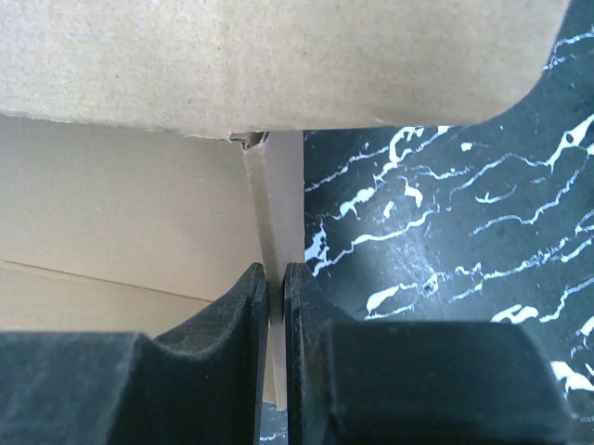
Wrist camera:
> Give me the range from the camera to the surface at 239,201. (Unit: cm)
19.3
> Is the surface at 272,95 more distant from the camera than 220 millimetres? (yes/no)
no
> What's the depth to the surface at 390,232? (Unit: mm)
261
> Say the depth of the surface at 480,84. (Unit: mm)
82
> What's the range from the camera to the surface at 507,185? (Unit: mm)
248
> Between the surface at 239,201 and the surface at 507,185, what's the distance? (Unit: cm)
18.3
